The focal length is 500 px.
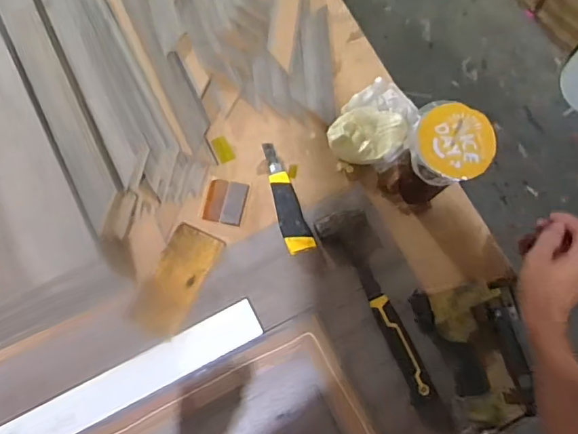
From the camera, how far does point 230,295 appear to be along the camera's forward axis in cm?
68.6

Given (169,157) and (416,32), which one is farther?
(416,32)

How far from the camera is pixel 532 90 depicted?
1724 mm

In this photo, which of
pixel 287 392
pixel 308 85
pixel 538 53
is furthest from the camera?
pixel 538 53

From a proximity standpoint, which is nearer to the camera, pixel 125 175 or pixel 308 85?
pixel 125 175

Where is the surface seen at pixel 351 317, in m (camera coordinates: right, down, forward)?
(0.086, 0.137, 0.681)

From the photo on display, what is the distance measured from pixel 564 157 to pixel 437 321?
52.16 inches

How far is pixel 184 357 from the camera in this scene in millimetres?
659

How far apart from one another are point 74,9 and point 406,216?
0.58 metres

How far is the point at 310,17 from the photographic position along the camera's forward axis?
0.81 m

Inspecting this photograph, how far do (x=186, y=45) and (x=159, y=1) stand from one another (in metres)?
0.09

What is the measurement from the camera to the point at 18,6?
69.3 cm

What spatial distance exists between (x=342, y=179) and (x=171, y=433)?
1.392 ft

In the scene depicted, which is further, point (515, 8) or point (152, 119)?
point (515, 8)

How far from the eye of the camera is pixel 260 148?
2.493 feet

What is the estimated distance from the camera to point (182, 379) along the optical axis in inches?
25.89

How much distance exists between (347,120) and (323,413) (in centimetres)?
40.9

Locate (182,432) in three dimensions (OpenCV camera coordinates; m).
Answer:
(-0.138, 0.281, 0.645)

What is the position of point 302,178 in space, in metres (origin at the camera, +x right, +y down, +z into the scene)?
(0.021, -0.058, 0.749)

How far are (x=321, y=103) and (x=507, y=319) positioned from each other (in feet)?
1.34

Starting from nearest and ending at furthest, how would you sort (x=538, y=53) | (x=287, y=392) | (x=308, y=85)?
(x=287, y=392) → (x=308, y=85) → (x=538, y=53)

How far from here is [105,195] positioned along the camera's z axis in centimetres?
62.8

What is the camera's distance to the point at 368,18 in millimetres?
1840
